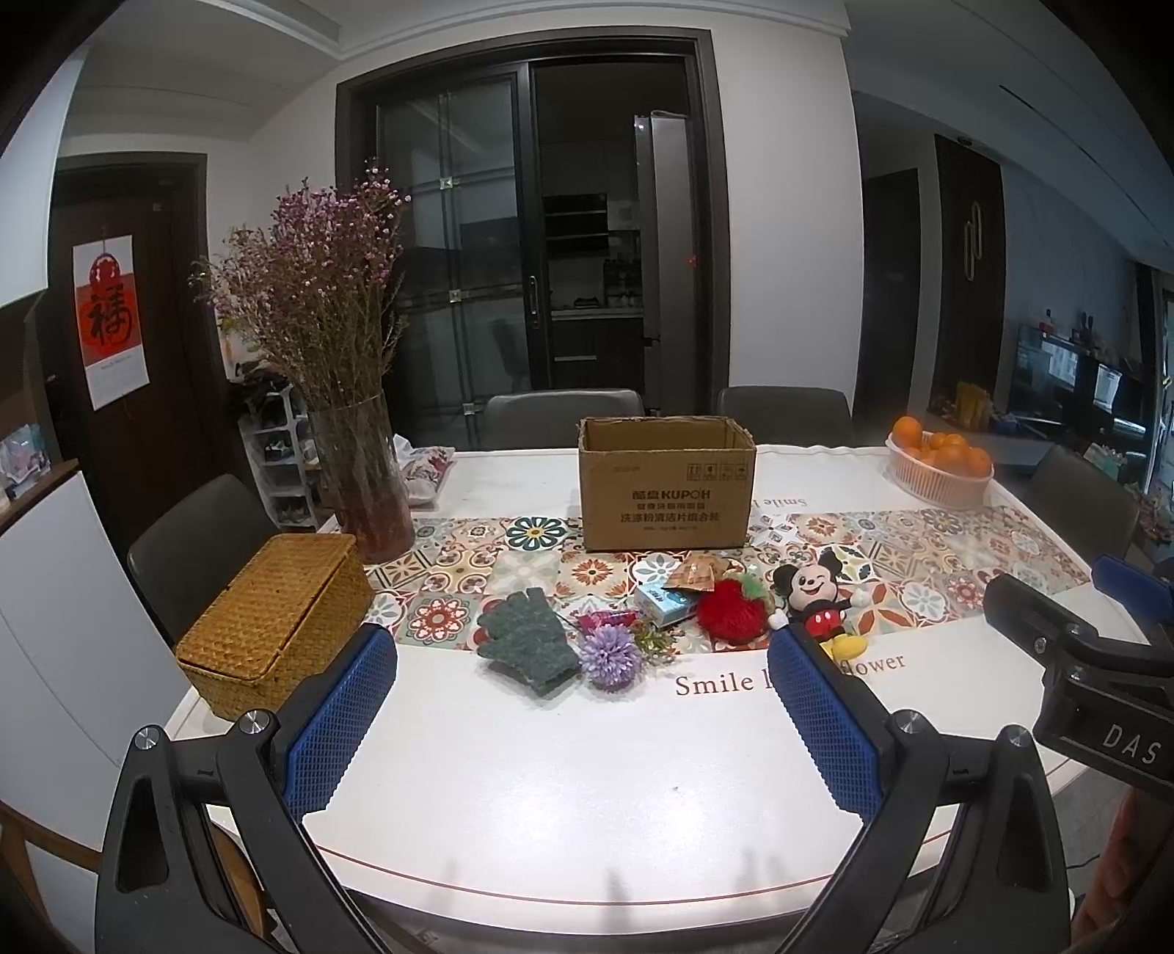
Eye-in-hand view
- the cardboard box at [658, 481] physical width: 227 millimetres.
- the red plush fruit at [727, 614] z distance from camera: 448 millimetres.
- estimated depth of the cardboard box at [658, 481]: 571 millimetres.
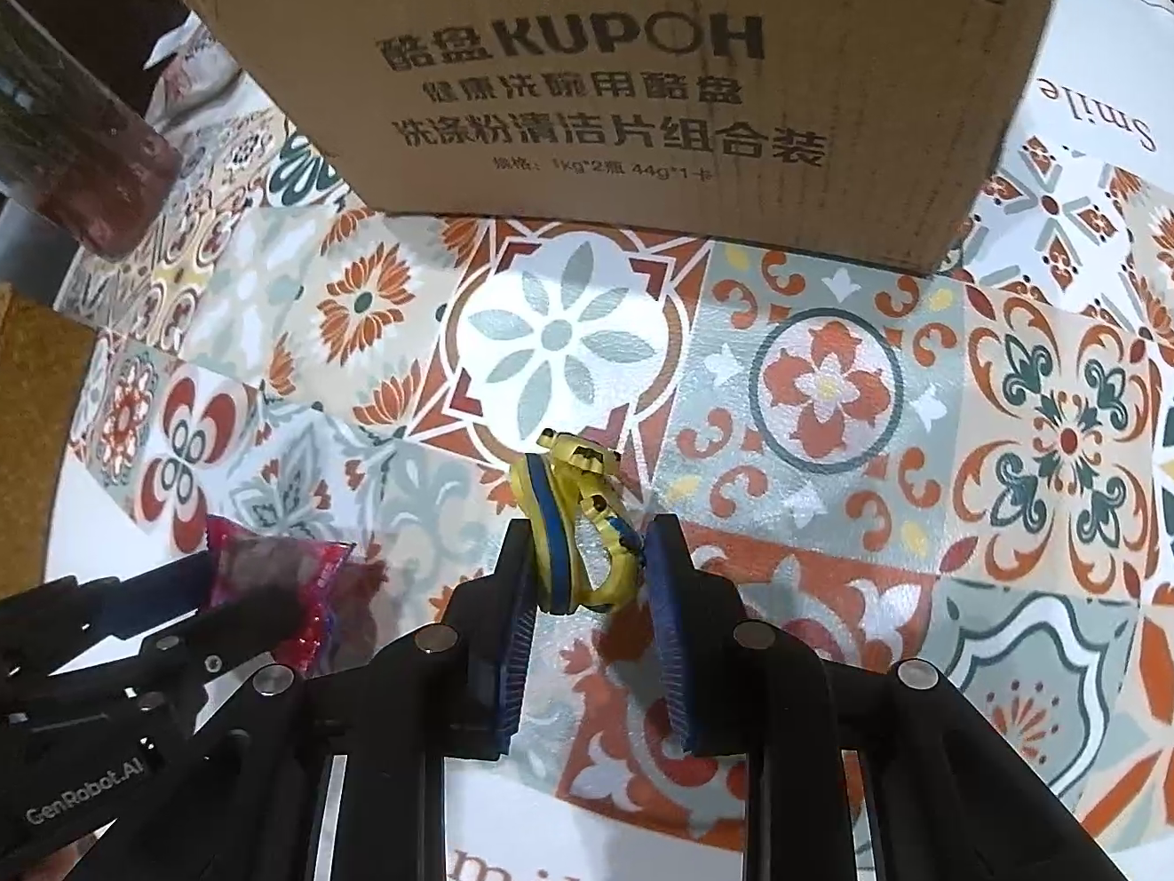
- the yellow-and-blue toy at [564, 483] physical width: 21 millimetres.
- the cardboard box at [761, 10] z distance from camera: 87 millimetres.
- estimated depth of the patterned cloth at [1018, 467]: 132 millimetres.
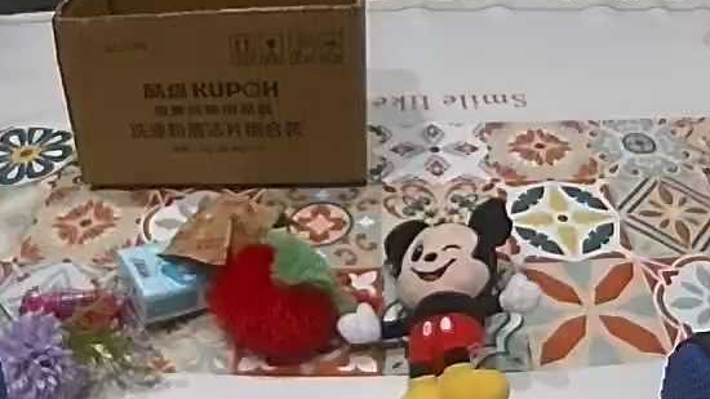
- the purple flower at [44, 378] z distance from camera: 409 millimetres.
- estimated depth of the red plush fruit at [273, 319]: 451 millimetres.
